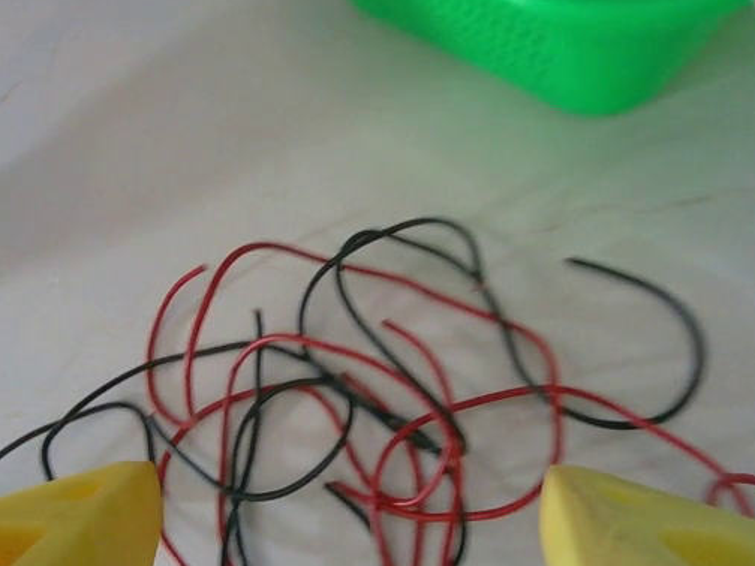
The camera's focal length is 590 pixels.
Operator: What is the projected distance from the fingertips to the green basket at (587, 12) along the approach direction?
A: 14.9 centimeters
B: 8.9 centimeters
C: 5.4 centimeters
D: 24.8 centimeters
Robot: A
Operator: In the wrist camera, up or down from the end effector centerline, how far is the green basket at (587, 12)?
A: up: 6.5 centimeters
B: down: 6.5 centimeters
Robot: A
Operator: What's the sideways correction so the jaws line up with the green basket at (587, 12)?
A: left: 8.0 centimeters
B: right: 8.0 centimeters
Robot: B
